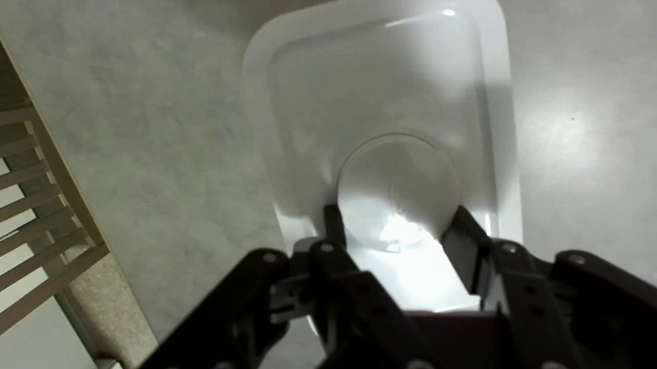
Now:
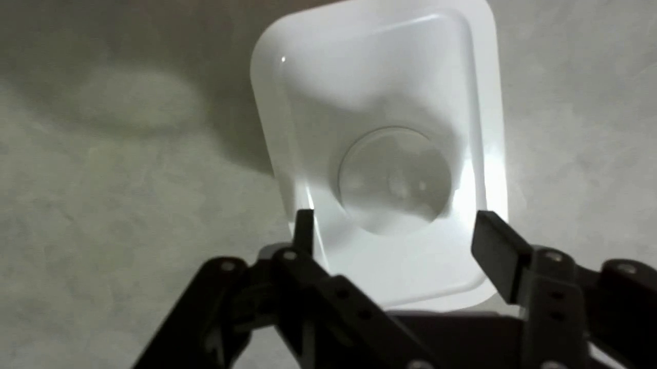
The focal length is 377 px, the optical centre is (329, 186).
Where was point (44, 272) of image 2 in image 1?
[159, 163]
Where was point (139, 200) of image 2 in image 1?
[231, 112]
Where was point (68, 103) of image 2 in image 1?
[183, 23]
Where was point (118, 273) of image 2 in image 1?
[210, 172]
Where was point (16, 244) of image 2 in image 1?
[141, 137]
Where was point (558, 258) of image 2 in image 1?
on the gripper
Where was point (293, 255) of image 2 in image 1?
on the gripper
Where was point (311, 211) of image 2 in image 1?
on the gripper
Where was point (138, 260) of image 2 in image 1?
[226, 163]
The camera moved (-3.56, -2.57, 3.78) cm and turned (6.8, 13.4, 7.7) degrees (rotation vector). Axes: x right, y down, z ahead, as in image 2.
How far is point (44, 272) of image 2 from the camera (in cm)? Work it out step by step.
Same point in image 1: (159, 163)
Lens distortion: small
Corrected for the turn = (159, 163) rotated by (-6.8, -13.4, -7.7) degrees = (39, 241)
Parallax in y = 241 - 272 = -31 px
Pixels from centre = 241 - 186 = 55 px
Depth = (focal length * move down - pixels from centre * move ahead) / parallax = (377 * (-2.57) - 55 * 3.78) / (-31) = (-968.89 - 207.9) / (-31) = -1176.79 / (-31) = 38.0 cm
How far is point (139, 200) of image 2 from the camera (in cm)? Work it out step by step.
Same point in image 1: (231, 112)
Lens distortion: small
Corrected for the turn = (231, 112) rotated by (-6.8, -13.4, -7.7) degrees = (124, 174)
Parallax in y = 174 - 200 = -26 px
Pixels from centre = 174 - 186 = -12 px
Depth = (focal length * move down - pixels from centre * move ahead) / parallax = (377 * (-2.57) - (-12) * 3.78) / (-26) = (-968.89 - (-45.36)) / (-26) = -923.53 / (-26) = 35.5 cm
